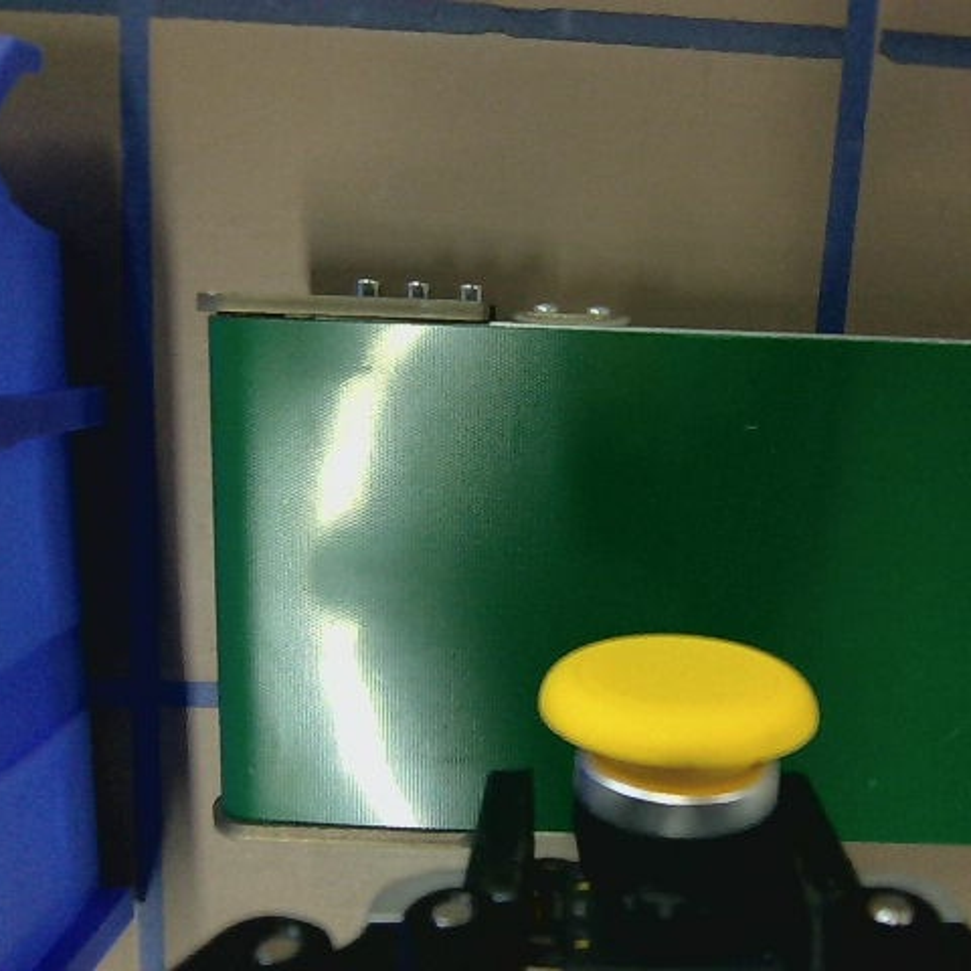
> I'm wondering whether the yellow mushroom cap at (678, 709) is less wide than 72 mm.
yes
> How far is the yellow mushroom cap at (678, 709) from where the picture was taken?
138 mm
